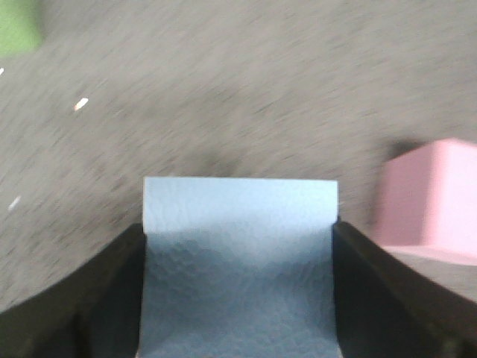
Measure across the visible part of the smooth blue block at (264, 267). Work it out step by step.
Actual size ≈ 5.4 cm
Endpoints: (146, 267), (331, 267)
Size in the image = 331 − 146 = 185 px
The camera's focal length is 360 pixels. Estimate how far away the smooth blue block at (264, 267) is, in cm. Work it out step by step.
Distance from the camera = focal length × actual size / size in the image = 360 × 5.4 / 185 = 10.5 cm
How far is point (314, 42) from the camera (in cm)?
28.4
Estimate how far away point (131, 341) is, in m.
0.095
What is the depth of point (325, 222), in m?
0.110
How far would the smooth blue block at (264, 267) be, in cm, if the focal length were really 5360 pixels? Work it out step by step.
Distance from the camera = focal length × actual size / size in the image = 5360 × 5.4 / 185 = 156.5 cm
